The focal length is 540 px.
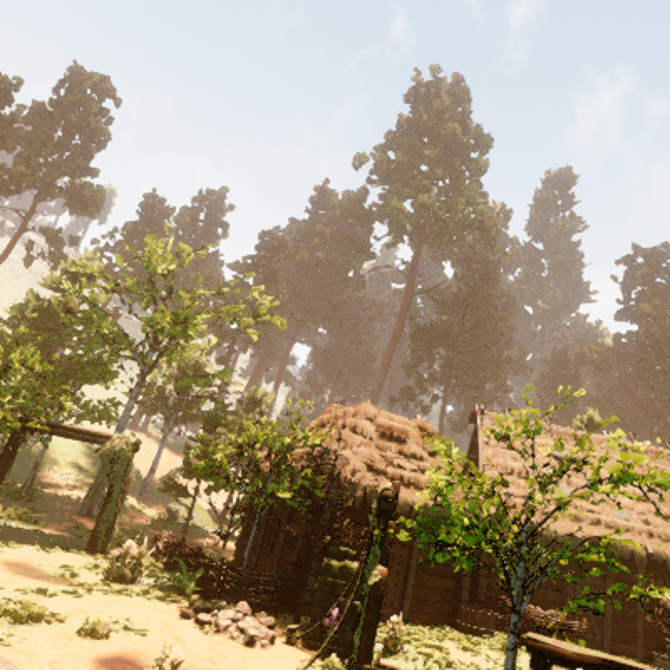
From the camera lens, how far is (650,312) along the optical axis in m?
56.0

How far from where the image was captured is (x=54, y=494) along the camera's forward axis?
103 ft

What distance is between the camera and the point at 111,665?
10.5m

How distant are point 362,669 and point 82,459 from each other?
35677 millimetres

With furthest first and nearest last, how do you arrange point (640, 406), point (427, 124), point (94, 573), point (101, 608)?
1. point (427, 124)
2. point (640, 406)
3. point (94, 573)
4. point (101, 608)

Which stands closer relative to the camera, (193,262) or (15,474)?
(15,474)

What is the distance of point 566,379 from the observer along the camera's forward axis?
206 ft

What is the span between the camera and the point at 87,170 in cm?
5192

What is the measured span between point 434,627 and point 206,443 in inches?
643

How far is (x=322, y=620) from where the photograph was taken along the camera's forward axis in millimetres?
13450

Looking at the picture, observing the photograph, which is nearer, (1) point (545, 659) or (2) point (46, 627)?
(1) point (545, 659)

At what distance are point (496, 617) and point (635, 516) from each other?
267 inches

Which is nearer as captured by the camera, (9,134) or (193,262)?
(9,134)

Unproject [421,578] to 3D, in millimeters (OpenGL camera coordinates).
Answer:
(3027, -7871, -18792)

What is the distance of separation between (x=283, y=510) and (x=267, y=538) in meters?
1.41

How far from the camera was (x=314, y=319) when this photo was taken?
6900 centimetres

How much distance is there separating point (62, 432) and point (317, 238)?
4977 centimetres

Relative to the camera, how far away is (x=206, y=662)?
1160cm

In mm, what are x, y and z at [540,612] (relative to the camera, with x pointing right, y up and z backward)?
(6650, -8641, -17658)

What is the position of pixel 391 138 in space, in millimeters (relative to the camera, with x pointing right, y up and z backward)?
(7271, 25147, -64705)

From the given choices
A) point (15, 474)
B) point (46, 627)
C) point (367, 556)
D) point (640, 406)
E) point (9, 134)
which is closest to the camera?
point (367, 556)

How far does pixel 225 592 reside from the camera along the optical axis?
15.9m

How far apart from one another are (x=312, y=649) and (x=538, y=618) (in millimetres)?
7789
